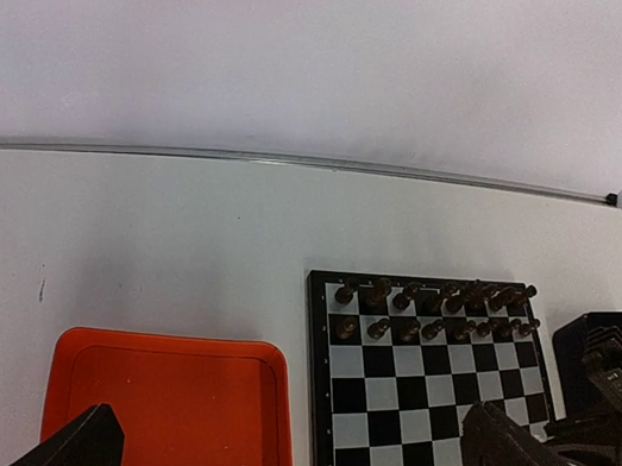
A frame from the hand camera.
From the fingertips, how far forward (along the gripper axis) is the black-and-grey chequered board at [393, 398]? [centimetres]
The black-and-grey chequered board at [393, 398] is 18.1 centimetres ahead.
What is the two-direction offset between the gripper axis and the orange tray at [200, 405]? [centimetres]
The alignment correction needed for the orange tray at [200, 405] in the gripper's own frame is 7.8 centimetres left and 18.8 centimetres down.
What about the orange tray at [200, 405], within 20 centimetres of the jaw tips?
nope
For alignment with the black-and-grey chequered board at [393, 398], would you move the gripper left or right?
The black-and-grey chequered board at [393, 398]? right.
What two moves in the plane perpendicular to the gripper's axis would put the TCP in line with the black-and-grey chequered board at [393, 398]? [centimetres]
The sideways and vertical offset from the gripper's axis to the black-and-grey chequered board at [393, 398] is 9.4 centimetres right and 20.2 centimetres down.
